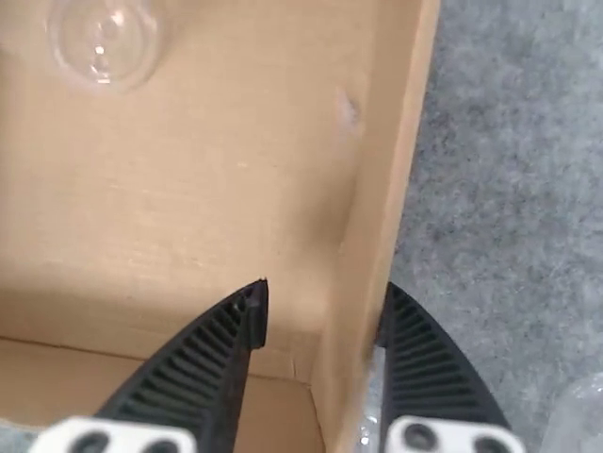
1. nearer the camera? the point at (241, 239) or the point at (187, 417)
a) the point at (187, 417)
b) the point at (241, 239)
a) the point at (187, 417)
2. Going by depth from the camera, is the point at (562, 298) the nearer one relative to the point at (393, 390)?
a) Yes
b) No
b) No
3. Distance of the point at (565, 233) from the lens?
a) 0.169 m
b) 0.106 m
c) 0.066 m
a) 0.169 m
